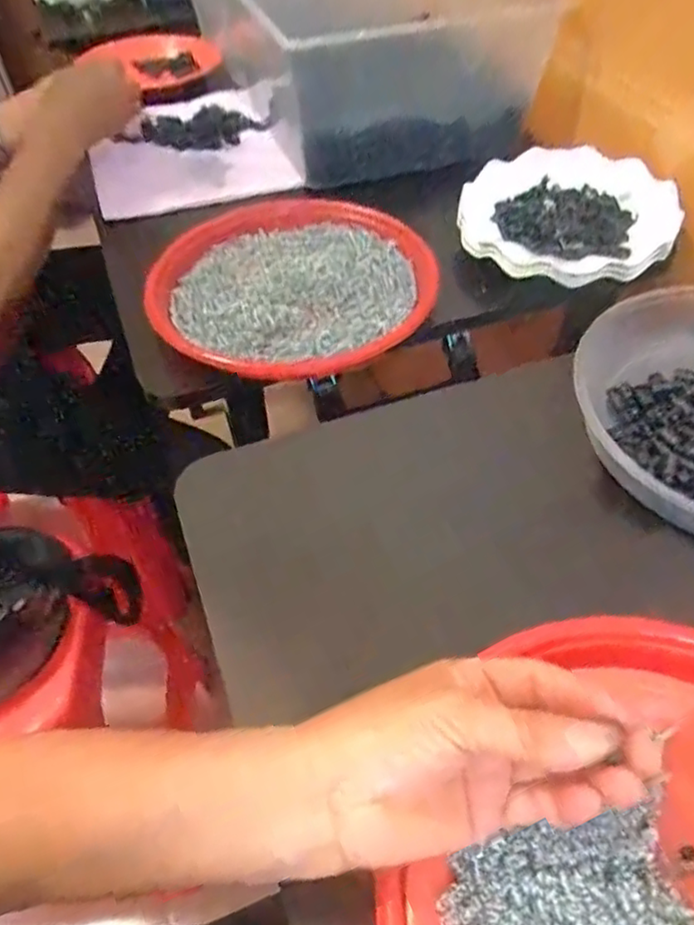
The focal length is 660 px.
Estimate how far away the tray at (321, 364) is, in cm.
56.7
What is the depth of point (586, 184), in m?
0.585
